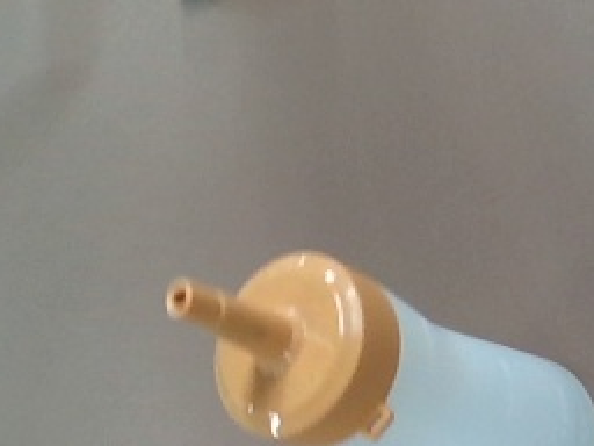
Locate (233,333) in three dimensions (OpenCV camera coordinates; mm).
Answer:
(-16, 29, 232)

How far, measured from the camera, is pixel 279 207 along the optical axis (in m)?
0.505

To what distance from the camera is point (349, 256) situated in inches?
18.06

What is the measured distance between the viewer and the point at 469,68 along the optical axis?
45.7 centimetres

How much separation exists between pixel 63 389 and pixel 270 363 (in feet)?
1.168

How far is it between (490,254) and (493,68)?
10.0cm

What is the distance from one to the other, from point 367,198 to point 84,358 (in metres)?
0.213

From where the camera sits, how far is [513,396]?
29.8 cm

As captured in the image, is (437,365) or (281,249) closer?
(437,365)

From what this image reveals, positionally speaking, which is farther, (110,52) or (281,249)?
(110,52)

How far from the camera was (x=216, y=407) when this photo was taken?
475mm

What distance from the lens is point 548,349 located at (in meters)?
0.366

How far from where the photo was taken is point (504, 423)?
29.0cm

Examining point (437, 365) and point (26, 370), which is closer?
point (437, 365)

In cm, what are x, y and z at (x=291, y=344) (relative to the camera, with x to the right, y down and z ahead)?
(-0.1, 3.3, 24.0)

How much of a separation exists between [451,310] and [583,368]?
0.073 meters

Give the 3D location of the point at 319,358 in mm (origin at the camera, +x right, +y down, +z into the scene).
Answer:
(6, 36, 234)

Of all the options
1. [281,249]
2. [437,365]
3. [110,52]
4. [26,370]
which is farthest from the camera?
[110,52]

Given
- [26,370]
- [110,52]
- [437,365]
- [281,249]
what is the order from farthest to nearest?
1. [110,52]
2. [26,370]
3. [281,249]
4. [437,365]

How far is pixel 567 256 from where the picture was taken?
37.9 centimetres

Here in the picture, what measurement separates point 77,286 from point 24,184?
0.123 metres

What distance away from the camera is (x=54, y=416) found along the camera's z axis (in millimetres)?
558

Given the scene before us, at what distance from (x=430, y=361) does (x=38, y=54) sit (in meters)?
0.562
